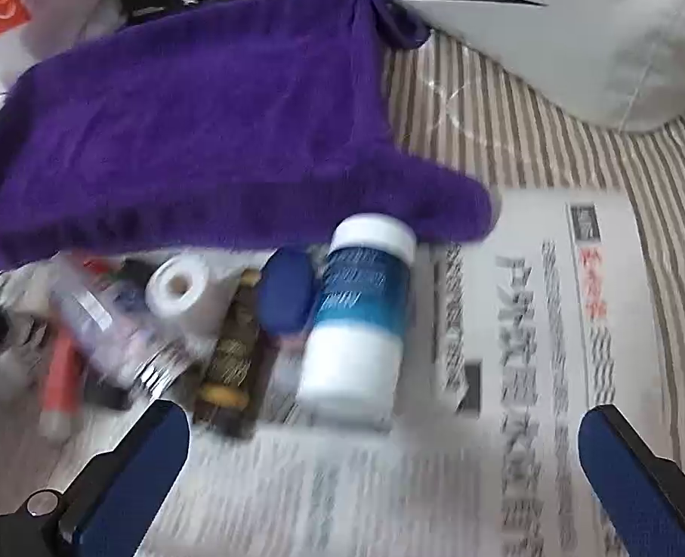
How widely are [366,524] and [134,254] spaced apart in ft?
0.591

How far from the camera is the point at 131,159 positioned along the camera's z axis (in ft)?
0.905

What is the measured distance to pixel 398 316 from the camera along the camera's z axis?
0.555 ft

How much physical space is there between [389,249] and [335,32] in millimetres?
210

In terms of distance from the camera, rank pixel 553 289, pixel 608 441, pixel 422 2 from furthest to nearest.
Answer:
pixel 422 2
pixel 553 289
pixel 608 441

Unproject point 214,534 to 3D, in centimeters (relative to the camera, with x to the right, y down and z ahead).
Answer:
(-5.1, 9.9, 15.6)

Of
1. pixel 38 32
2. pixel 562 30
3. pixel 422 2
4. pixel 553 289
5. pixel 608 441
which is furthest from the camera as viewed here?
pixel 38 32

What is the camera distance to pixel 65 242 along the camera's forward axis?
0.231 metres

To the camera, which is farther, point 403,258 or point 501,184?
point 501,184

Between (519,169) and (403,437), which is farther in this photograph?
(519,169)

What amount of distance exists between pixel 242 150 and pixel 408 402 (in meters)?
0.171

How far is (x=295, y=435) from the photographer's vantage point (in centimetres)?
17.7

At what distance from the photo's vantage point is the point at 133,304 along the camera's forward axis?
17.9 centimetres

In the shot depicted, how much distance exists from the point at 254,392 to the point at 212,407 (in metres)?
0.020

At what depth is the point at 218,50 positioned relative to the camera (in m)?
0.328

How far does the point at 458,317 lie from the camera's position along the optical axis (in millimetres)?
190

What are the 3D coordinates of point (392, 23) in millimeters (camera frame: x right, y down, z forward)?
(32, -179, 289)

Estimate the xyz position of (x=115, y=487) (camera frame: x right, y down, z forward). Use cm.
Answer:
(-4.4, 3.9, 7.4)

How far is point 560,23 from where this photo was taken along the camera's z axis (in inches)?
7.98

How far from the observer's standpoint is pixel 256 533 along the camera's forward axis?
0.508 feet

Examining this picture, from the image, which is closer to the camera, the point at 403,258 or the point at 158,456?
the point at 158,456

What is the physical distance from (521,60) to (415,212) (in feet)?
0.447

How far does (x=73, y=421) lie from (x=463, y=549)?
0.183 metres
